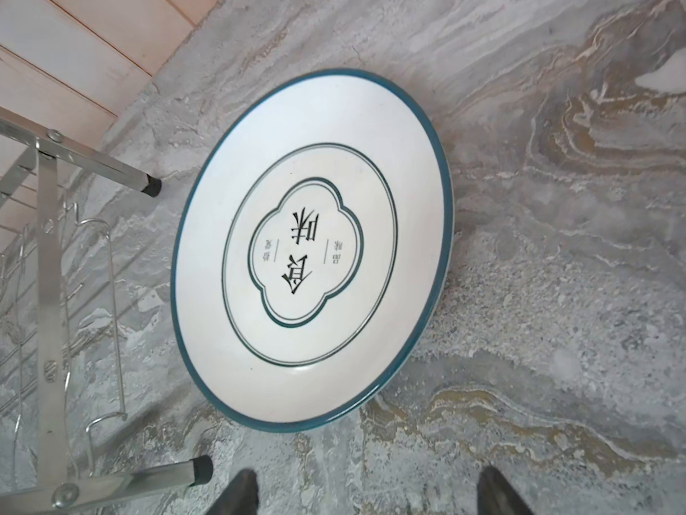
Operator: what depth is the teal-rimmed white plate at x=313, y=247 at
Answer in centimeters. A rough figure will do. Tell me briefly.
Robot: Roughly 24 cm.
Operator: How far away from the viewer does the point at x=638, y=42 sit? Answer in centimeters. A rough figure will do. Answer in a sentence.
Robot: It's roughly 17 cm from the lens.
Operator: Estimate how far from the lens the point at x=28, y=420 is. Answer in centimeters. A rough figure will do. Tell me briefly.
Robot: About 38 cm.
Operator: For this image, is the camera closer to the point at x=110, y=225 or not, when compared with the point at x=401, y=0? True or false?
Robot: false
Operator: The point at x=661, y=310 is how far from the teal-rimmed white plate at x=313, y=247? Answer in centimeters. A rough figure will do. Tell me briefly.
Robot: Just about 18 cm.
